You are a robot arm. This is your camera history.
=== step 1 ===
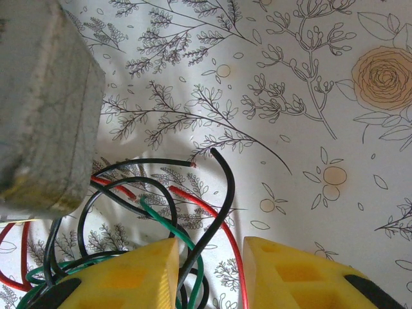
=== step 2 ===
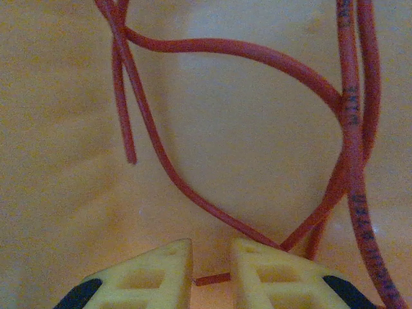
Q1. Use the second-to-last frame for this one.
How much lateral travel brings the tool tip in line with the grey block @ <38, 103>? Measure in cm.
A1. Left by 3.1 cm.

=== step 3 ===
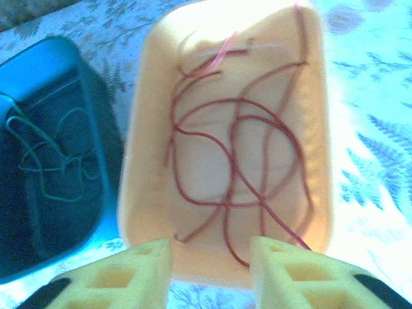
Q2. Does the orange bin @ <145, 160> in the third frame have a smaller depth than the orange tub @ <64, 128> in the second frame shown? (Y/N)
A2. N.

